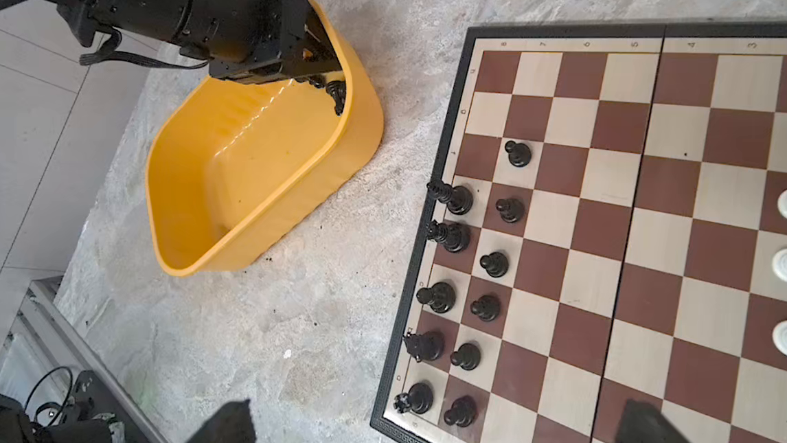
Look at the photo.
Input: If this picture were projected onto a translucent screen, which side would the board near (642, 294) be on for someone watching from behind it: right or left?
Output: left
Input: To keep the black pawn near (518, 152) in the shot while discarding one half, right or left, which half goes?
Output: left
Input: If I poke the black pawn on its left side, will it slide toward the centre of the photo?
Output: no
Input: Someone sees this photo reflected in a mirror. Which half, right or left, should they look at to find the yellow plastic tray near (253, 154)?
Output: right
